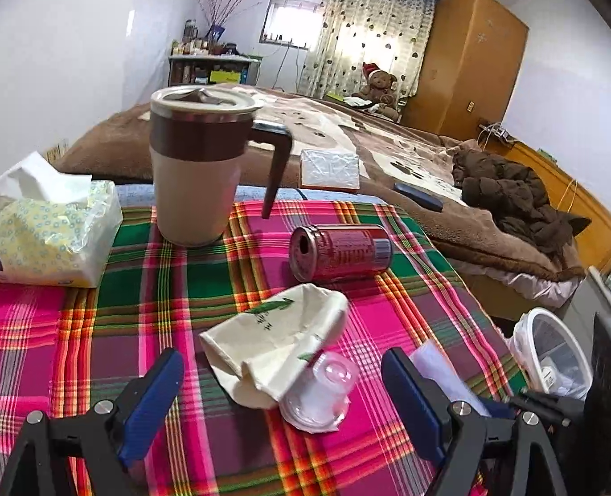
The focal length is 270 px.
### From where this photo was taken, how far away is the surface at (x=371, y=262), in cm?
23.7

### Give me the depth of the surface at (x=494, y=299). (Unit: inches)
26.6

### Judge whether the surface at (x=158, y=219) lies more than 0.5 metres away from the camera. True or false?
false

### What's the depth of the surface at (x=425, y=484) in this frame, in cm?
12.1

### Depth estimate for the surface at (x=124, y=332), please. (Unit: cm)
15.4

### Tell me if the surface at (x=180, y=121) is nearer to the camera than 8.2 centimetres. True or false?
false

